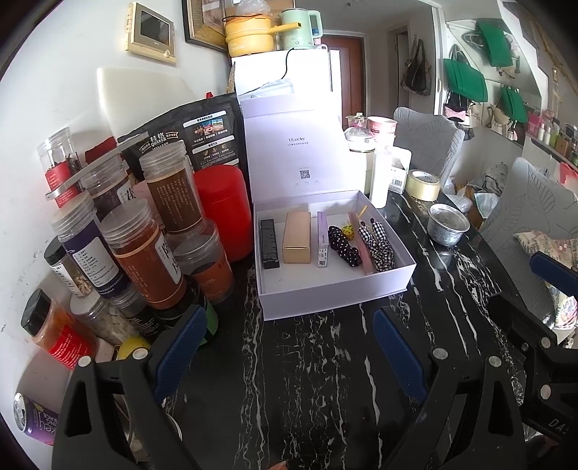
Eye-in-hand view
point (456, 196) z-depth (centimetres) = 147.8
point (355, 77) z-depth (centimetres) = 286.5
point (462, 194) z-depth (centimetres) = 151.6
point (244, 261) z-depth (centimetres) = 38.6
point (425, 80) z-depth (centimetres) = 135.4
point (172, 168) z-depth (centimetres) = 21.2
